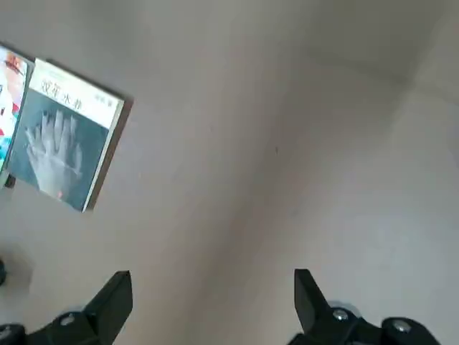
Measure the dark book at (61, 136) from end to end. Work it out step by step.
Actual size: about 21.0 cm
Endpoints: (43, 191), (81, 78)
Size in the image = sqrt((81 - 43)^2 + (191 - 78)^2) = 119 px
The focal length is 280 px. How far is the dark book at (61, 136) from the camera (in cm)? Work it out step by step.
Distance from the camera = focal length * actual size / size in the image = 280 * 21.0 / 119 = 49.4 cm
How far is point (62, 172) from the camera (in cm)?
47.4
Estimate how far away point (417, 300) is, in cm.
41.2
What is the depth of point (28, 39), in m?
0.46
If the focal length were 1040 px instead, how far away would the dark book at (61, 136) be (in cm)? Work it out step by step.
Distance from the camera = focal length * actual size / size in the image = 1040 * 21.0 / 119 = 183.5 cm
